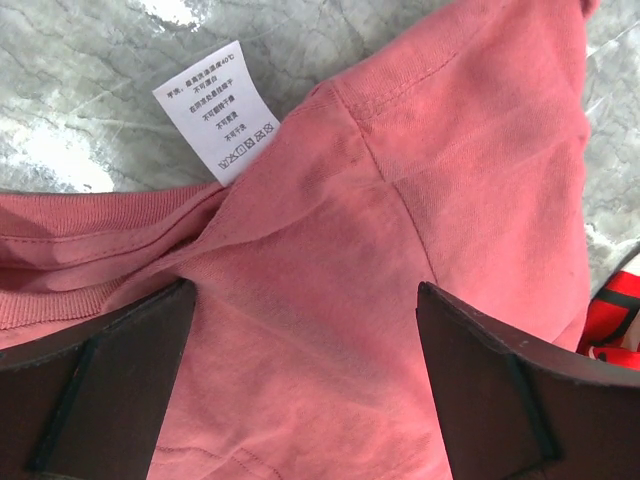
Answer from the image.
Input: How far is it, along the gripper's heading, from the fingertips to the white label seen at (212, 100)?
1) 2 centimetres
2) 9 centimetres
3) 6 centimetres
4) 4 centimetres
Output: 4
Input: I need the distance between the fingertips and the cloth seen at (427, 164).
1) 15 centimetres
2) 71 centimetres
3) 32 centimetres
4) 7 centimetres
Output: 4
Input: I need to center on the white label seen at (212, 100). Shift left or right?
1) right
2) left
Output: 2
